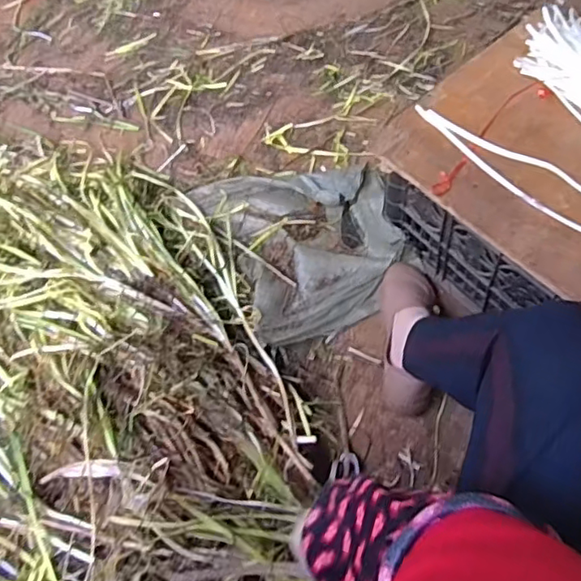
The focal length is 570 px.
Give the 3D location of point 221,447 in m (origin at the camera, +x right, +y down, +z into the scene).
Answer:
(-0.086, 0.202, 0.797)

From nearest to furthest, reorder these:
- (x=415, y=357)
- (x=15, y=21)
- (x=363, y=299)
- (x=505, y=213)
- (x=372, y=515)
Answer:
(x=372, y=515), (x=505, y=213), (x=415, y=357), (x=363, y=299), (x=15, y=21)

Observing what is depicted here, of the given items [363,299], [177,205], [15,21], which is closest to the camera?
[363,299]

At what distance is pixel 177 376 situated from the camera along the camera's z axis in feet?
2.690

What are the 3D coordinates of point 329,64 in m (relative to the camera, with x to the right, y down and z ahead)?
(0.086, -0.503, 1.220)

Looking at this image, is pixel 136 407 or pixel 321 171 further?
pixel 321 171

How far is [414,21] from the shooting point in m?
1.263

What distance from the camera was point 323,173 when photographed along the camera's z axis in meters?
1.068

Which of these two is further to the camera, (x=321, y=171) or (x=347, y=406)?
(x=321, y=171)

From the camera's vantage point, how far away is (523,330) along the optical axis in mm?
488

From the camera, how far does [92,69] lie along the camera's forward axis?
1.303 metres

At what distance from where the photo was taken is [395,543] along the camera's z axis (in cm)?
35.5

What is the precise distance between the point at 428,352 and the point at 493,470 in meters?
0.235

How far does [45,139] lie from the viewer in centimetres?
118.9

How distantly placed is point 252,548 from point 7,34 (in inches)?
51.66

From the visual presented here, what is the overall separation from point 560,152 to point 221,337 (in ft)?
1.778

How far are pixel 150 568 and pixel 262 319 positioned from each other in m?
0.361

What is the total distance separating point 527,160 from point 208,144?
67.3 cm

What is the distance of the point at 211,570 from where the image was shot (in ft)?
2.541

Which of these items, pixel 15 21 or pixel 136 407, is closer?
pixel 136 407

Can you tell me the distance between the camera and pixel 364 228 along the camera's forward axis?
101.8 centimetres

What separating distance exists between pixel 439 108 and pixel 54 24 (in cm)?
109.0

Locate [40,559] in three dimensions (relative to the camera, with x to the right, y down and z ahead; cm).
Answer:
(-32.3, 34.7, 83.7)
